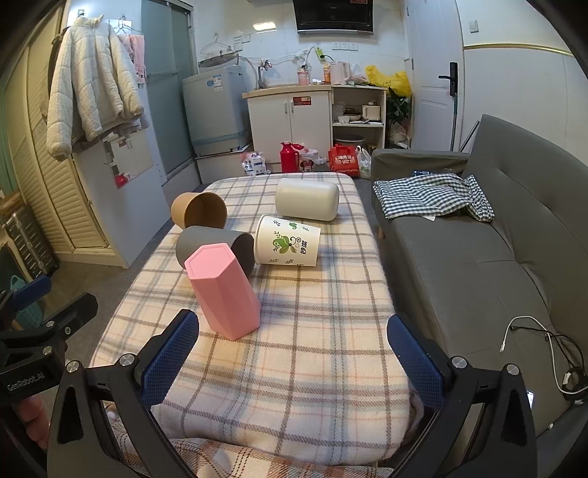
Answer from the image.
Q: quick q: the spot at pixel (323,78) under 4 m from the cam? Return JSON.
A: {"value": true}
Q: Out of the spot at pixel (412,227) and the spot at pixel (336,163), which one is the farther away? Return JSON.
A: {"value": "spot at pixel (336,163)"}
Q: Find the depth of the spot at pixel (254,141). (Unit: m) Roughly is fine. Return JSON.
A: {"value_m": 1.9}
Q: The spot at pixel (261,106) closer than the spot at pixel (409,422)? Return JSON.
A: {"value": false}
